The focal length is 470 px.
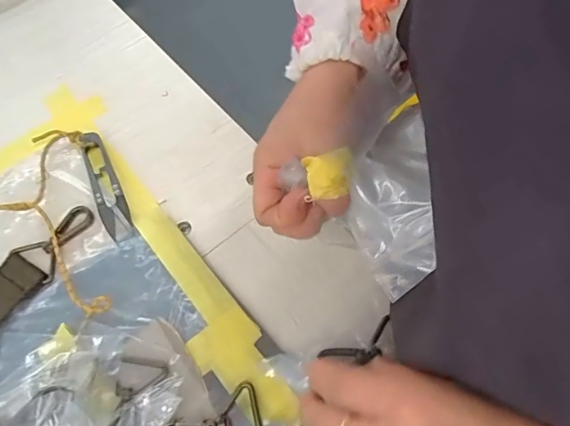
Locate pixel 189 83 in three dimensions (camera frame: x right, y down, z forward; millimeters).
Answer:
(-85, -115, 425)

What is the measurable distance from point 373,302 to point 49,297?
0.23 meters

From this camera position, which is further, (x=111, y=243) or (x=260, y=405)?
(x=111, y=243)

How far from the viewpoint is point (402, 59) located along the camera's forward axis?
10.96 inches

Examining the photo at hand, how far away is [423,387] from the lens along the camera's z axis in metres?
0.20

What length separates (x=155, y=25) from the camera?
1.86m

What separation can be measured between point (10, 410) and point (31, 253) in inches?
4.48

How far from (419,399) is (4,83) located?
1.414 ft

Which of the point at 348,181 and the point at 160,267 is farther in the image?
the point at 160,267

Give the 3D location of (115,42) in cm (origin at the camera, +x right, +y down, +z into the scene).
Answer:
(-16.2, -16.2, 45.6)

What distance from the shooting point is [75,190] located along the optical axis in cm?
37.4

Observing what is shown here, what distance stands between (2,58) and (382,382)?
0.45 m

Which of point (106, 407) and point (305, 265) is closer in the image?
point (106, 407)

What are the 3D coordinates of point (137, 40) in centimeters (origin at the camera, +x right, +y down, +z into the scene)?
(-13.9, -16.3, 45.2)

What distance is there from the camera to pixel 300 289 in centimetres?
33.5

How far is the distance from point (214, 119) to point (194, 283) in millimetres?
148

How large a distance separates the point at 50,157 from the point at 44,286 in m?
0.11

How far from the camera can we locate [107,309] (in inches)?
12.64

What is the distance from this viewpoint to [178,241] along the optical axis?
1.159 ft

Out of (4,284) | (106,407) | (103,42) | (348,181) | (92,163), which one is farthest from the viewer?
(103,42)

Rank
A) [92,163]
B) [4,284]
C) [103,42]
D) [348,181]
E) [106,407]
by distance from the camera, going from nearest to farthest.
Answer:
[348,181]
[106,407]
[4,284]
[92,163]
[103,42]

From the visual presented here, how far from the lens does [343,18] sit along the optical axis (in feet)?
0.85

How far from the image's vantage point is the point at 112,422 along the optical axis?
282mm
